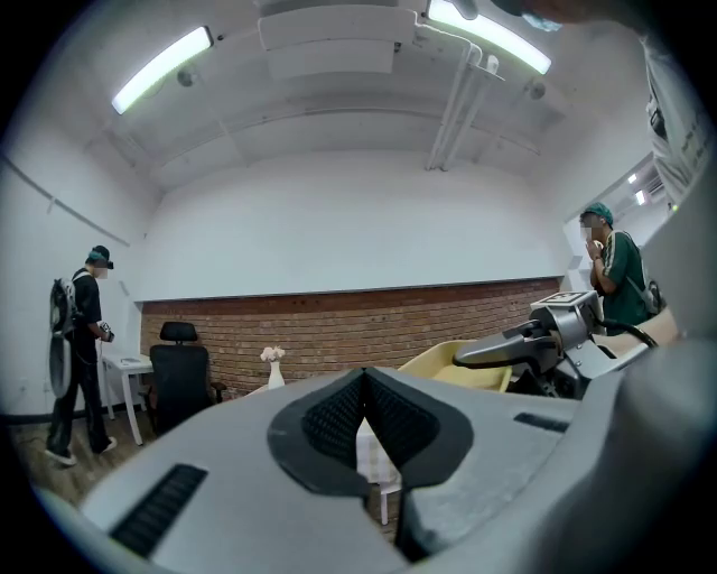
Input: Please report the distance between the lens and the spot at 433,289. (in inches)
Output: About 57.7 inches.
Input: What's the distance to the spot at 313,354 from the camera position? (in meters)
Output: The depth is 1.284 meters.
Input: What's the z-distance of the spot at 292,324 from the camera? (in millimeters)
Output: The depth is 1339 millimeters.
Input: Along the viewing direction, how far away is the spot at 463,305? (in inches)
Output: The depth is 56.7 inches.
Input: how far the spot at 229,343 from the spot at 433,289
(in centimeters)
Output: About 191.6 centimeters, straight-line.
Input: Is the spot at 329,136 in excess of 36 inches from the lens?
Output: Yes.
